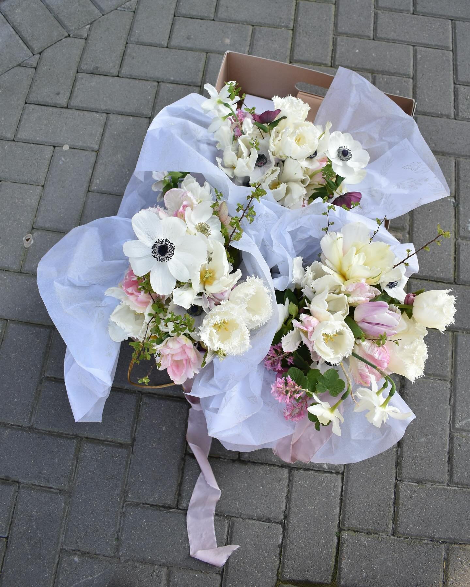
The bridal bouquet @ (x=187, y=283) has a width of 29 centimetres.
The grey paver stone @ (x=96, y=498) has a width of 10 centimetres.
The white anemone flower @ (x=164, y=250) has a width of 11 centimetres.
At full length, the grey paver stone @ (x=96, y=498) measures close to 21 centimetres.
Measured from the camera, the white anemone flower @ (x=164, y=250) is 92 centimetres away.
Relative to the camera, the cardboard delivery box sits at a depth of 128 centimetres.
